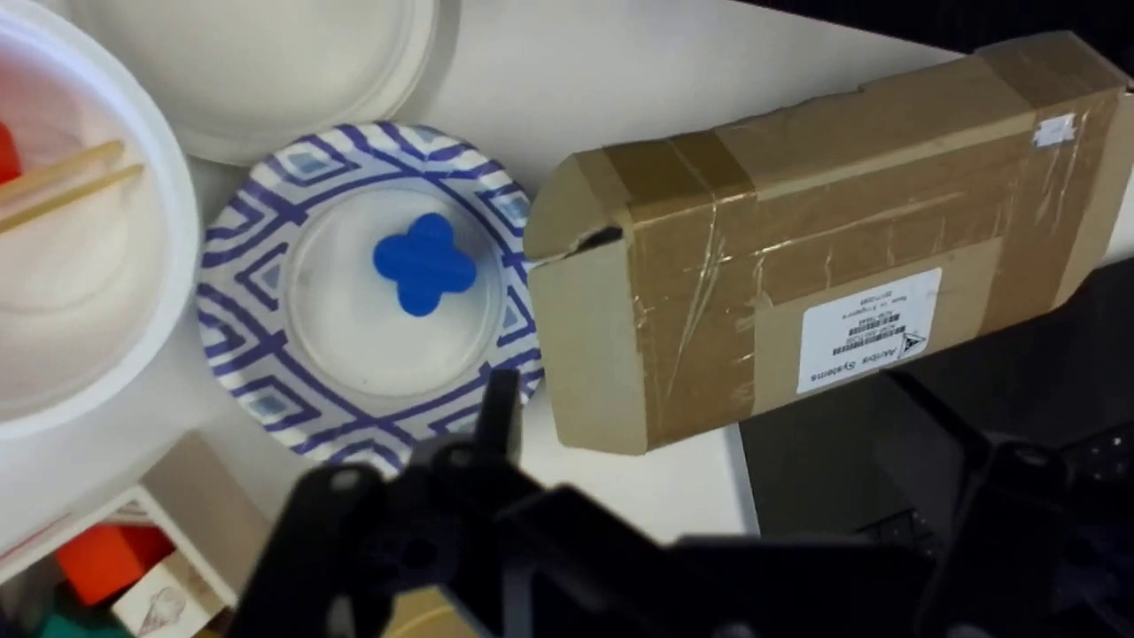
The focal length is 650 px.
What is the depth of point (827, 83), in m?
0.36
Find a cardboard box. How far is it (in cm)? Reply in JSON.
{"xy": [824, 248], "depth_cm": 28.2}
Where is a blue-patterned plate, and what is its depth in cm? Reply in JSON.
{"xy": [249, 329], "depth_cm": 27.7}
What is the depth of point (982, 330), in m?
0.35
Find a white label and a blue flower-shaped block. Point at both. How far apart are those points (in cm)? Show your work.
White label: pixel (873, 330), depth ≈ 31.9 cm
Blue flower-shaped block: pixel (424, 265), depth ≈ 27.8 cm
Gap across the image ≈ 21.3 cm
Depth gap = 31.9 - 27.8 = 4.1 cm
Straight-line distance = √(gap across the image² + depth gap²) = √(21.3² + 4.1²) = 21.7 cm
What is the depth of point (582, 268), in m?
0.26
